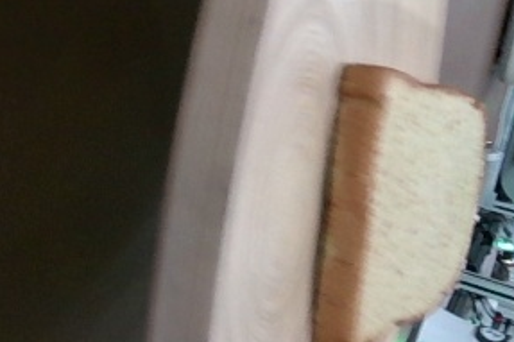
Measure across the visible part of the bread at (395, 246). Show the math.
Real span ≈ 9.8 cm
Edge pixels: (384, 340), (415, 81)
Span in the image = sqrt((415 - 384)^2 + (340 - 81)^2) = 261 px
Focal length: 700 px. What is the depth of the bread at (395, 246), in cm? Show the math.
Distance from the camera = focal length * real span / span in the image = 700 * 9.8 / 261 = 26.3 cm
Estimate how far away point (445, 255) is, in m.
0.295
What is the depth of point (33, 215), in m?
0.186
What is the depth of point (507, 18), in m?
1.119
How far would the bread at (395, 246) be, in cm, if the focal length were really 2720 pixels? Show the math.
Distance from the camera = focal length * real span / span in the image = 2720 * 9.8 / 261 = 102.1 cm
